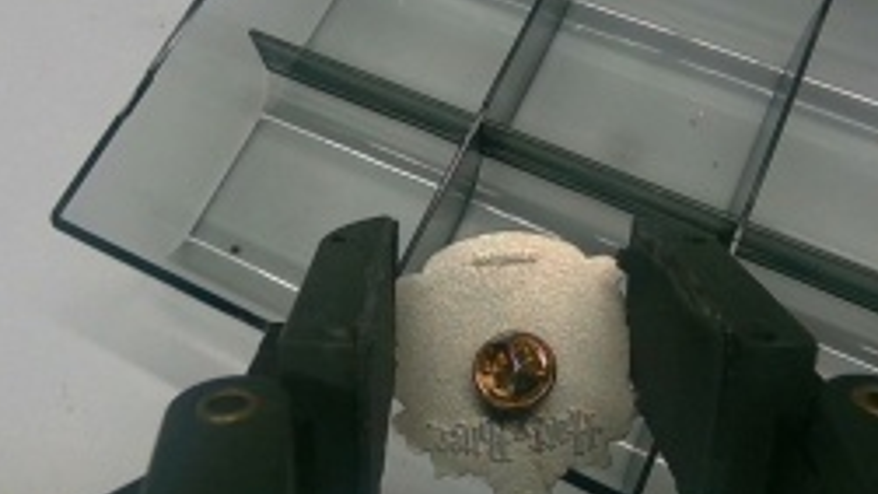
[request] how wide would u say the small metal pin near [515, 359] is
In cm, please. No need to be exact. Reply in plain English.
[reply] The estimated width of the small metal pin near [515, 359] is 1 cm.
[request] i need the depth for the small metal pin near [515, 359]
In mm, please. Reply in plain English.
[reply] The small metal pin near [515, 359] sits 97 mm from the camera.
